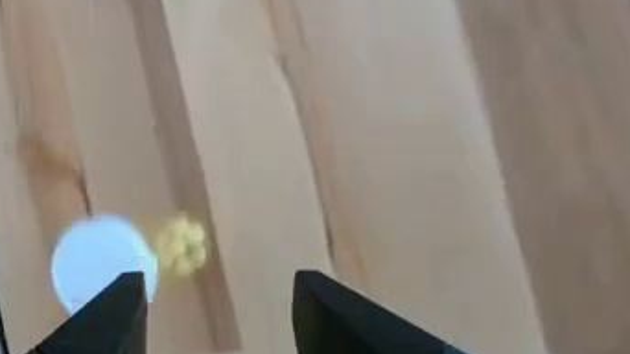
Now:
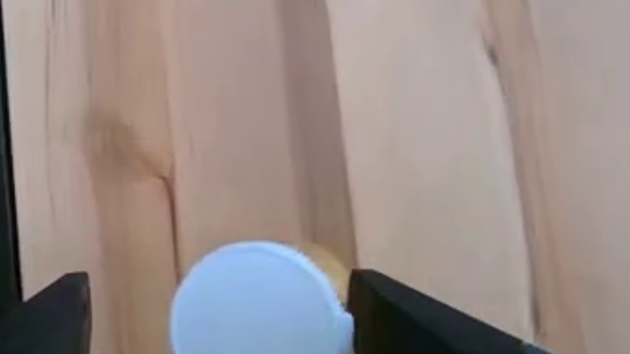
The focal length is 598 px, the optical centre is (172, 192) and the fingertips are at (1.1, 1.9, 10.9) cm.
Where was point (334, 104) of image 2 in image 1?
[185, 114]
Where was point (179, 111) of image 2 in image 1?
[81, 127]
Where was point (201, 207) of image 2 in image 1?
[104, 195]
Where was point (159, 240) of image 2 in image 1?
[79, 222]
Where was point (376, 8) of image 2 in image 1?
[205, 45]
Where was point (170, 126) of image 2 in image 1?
[76, 139]
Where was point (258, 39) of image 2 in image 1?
[129, 74]
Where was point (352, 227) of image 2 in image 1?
[207, 200]
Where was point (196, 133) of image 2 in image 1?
[94, 143]
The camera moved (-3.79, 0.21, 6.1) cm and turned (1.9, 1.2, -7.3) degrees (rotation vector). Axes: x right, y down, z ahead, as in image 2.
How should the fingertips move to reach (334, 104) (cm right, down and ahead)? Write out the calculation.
Same point in image 1: (185, 114)
Lens distortion: small
Corrected for the turn = (185, 114) rotated by (-1.9, -1.2, 7.3) degrees = (181, 136)
Shift in x = 181 - 334 = -153 px
Pixels from centre = 181 - 172 = 9 px
Depth = (focal length · move right - pixels from centre · move ahead) / shift = (598 · (-3.79) - 9 · 6.1) / (-153) = (-2266.42 - 54.9) / (-153) = -2321.32 / (-153) = 15.2 cm
Right of the camera = (x - centre x) · depth / focal length = (334 - 172) · 15.2 / 598 = 4.1 cm
Down from the camera = (y - centre y) · depth / focal length = (104 - 192) · 15.2 / 598 = -2.2 cm
Offset = (right, down, depth) - fingertips = (4.1, -2.2, 15.2) - (1.1, 1.9, 10.9) = (3.0, -4.1, 4.3) cm
Would closing now pinch that exact spot? no
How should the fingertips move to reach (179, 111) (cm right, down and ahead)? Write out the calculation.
Same point in image 1: (81, 127)
Lens distortion: small
Corrected for the turn = (81, 127) rotated by (-1.9, -1.2, 7.3) degrees = (76, 135)
Shift in x = 76 - 179 = -103 px
Pixels from centre = 76 - 172 = -96 px
Depth = (focal length · move right - pixels from centre · move ahead) / shift = (598 · (-3.79) - (-96) · 6.1) / (-103) = (-2266.42 - (-585.6)) / (-103) = -1680.82 / (-103) = 16.3 cm
Right of the camera = (x - centre x) · depth / focal length = (179 - 172) · 16.3 / 598 = 0.2 cm
Down from the camera = (y - centre y) · depth / focal length = (111 - 192) · 16.3 / 598 = -2.2 cm
Offset = (right, down, depth) - fingertips = (0.2, -2.2, 16.3) - (1.1, 1.9, 10.9) = (-0.9, -4.1, 5.4) cm
Would closing now pinch that exact spot? no
